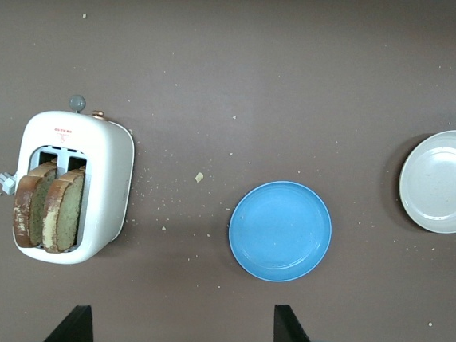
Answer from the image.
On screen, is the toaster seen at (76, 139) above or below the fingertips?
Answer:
above
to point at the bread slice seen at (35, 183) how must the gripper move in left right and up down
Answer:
left 20.2cm, up 5.6cm
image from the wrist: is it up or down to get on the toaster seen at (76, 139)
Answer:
up
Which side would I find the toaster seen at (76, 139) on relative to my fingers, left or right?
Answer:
left
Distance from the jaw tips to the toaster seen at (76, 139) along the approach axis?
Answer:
27.4cm
